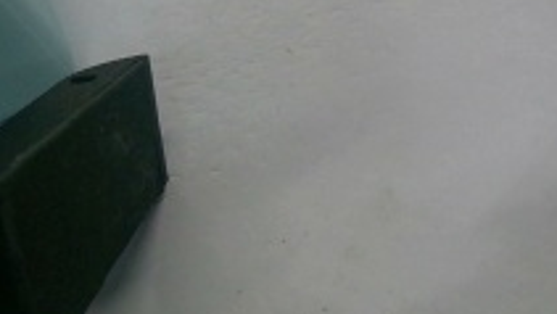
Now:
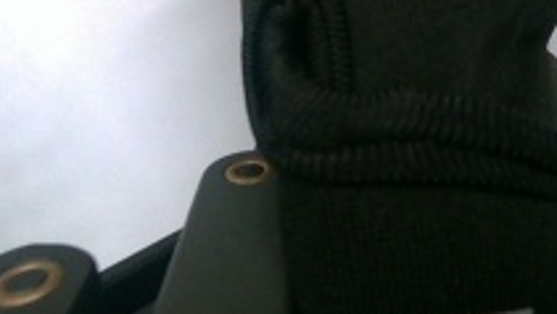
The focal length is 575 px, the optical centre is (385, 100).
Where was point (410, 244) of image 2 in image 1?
out of view
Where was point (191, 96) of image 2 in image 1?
out of view
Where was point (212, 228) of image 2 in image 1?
on the gripper
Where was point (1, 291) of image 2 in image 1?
on the gripper
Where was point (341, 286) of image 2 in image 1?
out of view
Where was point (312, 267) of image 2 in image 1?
out of view
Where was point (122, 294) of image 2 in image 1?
on the gripper
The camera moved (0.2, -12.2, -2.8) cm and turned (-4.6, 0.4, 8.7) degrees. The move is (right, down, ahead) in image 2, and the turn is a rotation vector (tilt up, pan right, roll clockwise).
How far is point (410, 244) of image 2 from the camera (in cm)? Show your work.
In image 1: out of view, so can't triangulate
Depth ≈ 6.0 cm
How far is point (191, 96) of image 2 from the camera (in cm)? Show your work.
In image 1: out of view, so can't triangulate
Depth ≈ 18.2 cm
